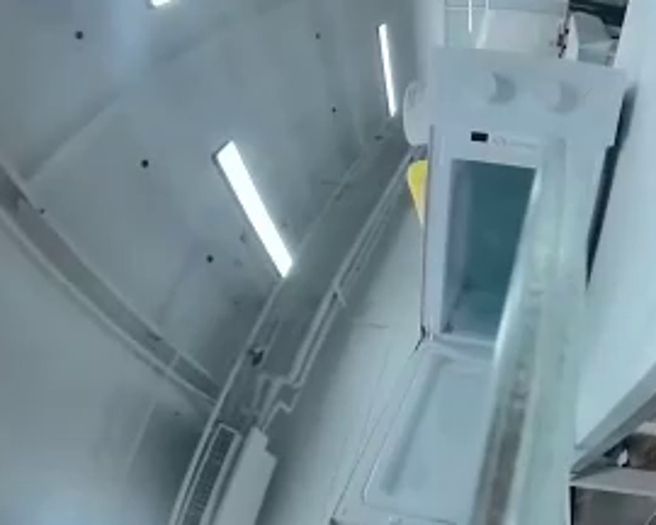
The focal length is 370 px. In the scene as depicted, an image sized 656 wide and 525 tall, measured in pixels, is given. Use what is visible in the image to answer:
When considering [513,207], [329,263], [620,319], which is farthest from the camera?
[329,263]

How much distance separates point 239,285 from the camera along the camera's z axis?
407.1 centimetres

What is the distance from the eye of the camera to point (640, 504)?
95.5cm

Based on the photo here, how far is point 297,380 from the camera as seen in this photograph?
3.762 m

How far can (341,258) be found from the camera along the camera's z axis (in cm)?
440.7

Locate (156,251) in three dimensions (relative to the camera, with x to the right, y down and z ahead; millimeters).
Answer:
(-1425, -131, 3267)

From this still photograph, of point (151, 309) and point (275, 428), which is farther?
point (275, 428)

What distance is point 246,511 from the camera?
3115 mm

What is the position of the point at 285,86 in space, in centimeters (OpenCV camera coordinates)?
(-52.8, -188.6, 419.5)

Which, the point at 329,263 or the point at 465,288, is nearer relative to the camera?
the point at 465,288

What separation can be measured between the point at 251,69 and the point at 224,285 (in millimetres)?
2084

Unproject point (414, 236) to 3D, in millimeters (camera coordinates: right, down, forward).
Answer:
(1089, -356, 4834)

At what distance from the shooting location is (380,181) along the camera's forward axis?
16.726ft

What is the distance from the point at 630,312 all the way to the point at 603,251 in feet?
0.644

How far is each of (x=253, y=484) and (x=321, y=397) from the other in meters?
1.119

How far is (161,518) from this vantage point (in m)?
2.855

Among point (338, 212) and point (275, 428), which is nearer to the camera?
point (275, 428)

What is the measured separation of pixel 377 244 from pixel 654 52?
4668 mm

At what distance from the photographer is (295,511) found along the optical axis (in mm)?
3166

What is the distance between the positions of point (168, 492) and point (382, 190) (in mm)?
4109

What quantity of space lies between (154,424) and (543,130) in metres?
3.400

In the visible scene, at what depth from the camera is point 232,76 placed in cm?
360.3

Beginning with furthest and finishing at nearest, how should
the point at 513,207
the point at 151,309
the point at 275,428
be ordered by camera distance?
the point at 275,428
the point at 151,309
the point at 513,207
